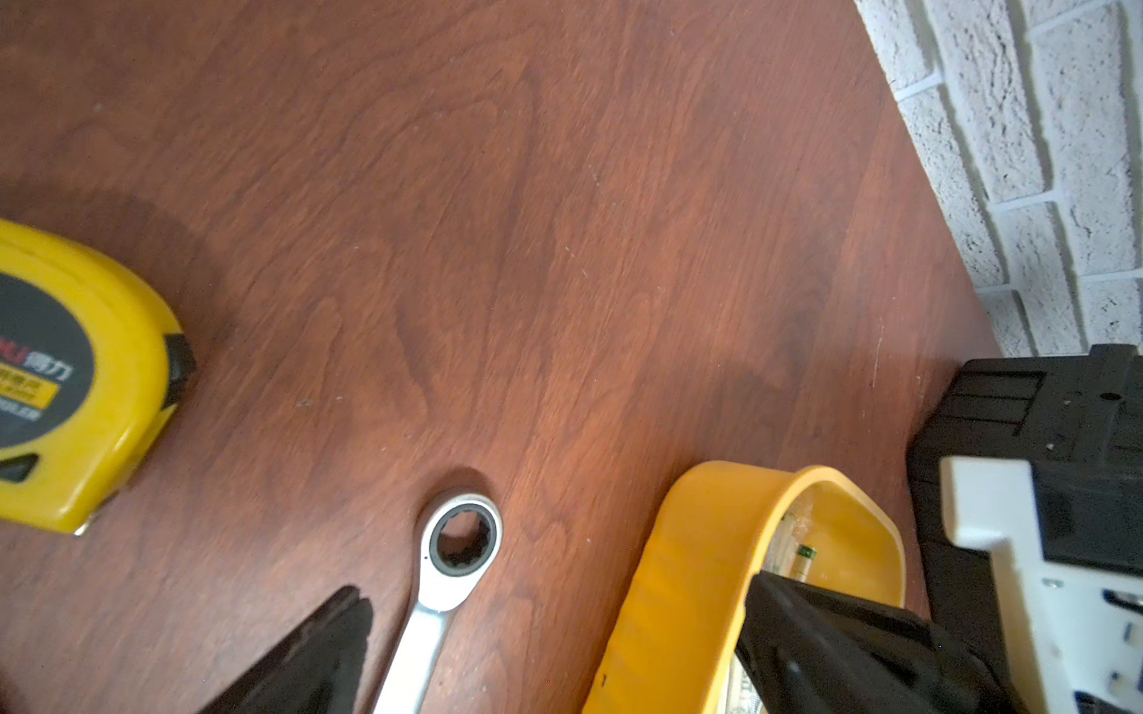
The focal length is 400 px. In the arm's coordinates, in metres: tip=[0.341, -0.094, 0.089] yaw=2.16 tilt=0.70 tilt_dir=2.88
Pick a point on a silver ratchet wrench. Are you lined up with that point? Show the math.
Silver ratchet wrench: at (450, 573)
Where the gripper would land, going straight down: (473, 500)
Gap right in the image ≈ -0.010 m
Gap up in the image ≈ -0.024 m
Image right, in the arm's axes = (cos(yaw), sin(yaw)) = (cos(2.16), sin(2.16)) = (-0.556, 0.831)
Image up, in the arm's axes = (-sin(yaw), cos(yaw)) = (-0.831, -0.556)
Move = gap right × image right + gap up × image up = -0.010 × (-0.556, 0.831) + (-0.024) × (-0.831, -0.556) = (0.026, 0.005) m
Goal = tip + move = (0.341, -0.094) + (0.026, 0.005) = (0.367, -0.089) m
Length of the move = √(0.026² + 0.005²) = 0.026 m
Lined up (within 0.02 m)? 0.026 ≥ 0.02, so no
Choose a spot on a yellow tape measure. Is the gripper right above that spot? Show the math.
Yellow tape measure: at (97, 363)
Where the gripper would land, going straight down: (473, 500)
Gap right in the image ≈ -0.090 m
Gap up in the image ≈ 0.051 m
Image right, in the arm's axes = (cos(yaw), sin(yaw)) = (cos(2.16), sin(2.16)) = (-0.556, 0.831)
Image up, in the arm's axes = (-sin(yaw), cos(yaw)) = (-0.831, -0.556)
Move = gap right × image right + gap up × image up = -0.090 × (-0.556, 0.831) + 0.051 × (-0.831, -0.556) = (0.008, -0.103) m
Goal = tip + move = (0.341, -0.094) + (0.008, -0.103) = (0.349, -0.197) m
Length of the move = √(0.008² + (-0.103)²) = 0.103 m
Lined up (within 0.02 m)? 0.103 ≥ 0.02, so no
